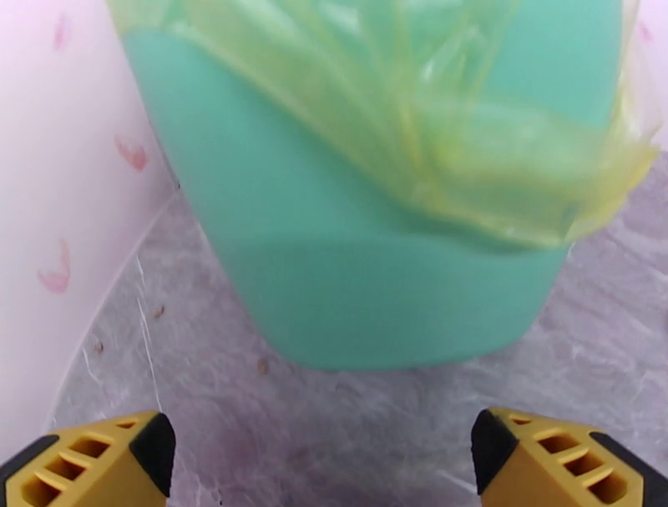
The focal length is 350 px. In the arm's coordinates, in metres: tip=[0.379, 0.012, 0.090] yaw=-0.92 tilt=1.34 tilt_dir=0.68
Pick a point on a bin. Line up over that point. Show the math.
Bin: at (376, 275)
Where the gripper would land: (352, 487)
Error right in the image ≈ 0.018 m
Error up in the image ≈ 0.049 m
Image right, in the arm's axes = (cos(yaw), sin(yaw)) = (cos(-0.92), sin(-0.92)) = (0.606, -0.796)
Image up, in the arm's axes = (-sin(yaw), cos(yaw)) = (0.796, 0.606)
Move = error right · image right + error up · image up = 0.018 · (0.606, -0.796) + 0.049 · (0.796, 0.606) = (0.050, 0.015) m
New position = tip + move = (0.379, 0.012) + (0.050, 0.015) = (0.429, 0.027) m
Length of the move = √(0.050² + 0.015²) = 0.052 m
Lined up before the move (within 0.02 m)? 0.052 ≥ 0.02, so no
